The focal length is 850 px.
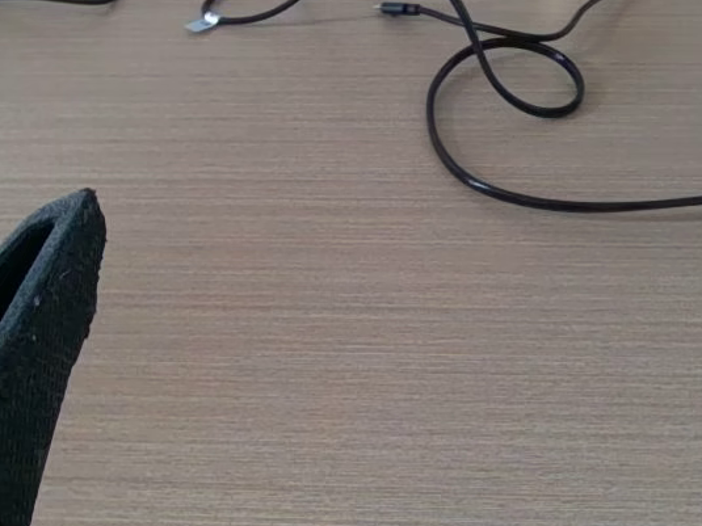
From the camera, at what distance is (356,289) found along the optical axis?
0.299m

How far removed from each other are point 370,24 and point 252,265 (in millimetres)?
183

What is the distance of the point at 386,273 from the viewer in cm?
30.4

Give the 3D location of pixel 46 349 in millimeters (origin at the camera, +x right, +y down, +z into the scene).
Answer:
(-35, 10, 98)

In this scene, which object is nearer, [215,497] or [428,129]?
[215,497]

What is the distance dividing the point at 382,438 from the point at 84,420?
0.300 feet

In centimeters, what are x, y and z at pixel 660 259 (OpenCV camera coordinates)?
(11.2, -0.2, 30.6)

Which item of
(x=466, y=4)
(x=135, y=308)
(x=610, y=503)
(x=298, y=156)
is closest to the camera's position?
(x=610, y=503)

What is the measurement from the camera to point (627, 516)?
232mm

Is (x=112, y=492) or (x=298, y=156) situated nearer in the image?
(x=112, y=492)

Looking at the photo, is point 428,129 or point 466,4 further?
point 466,4

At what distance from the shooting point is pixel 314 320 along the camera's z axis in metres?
0.287

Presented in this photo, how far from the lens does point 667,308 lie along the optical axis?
0.287 metres

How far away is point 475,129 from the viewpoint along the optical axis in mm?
366

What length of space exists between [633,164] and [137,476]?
0.229 metres

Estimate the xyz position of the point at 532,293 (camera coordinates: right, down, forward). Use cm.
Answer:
(6.3, 1.0, 29.4)

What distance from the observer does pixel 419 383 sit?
0.877 ft

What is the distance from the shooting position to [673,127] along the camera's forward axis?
1.195ft

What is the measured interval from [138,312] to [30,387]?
20.3 centimetres

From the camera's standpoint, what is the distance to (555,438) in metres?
0.251

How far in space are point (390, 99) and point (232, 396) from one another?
6.91 inches

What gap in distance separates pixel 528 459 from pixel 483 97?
191 millimetres

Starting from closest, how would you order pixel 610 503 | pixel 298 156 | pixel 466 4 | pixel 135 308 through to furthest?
1. pixel 610 503
2. pixel 135 308
3. pixel 298 156
4. pixel 466 4
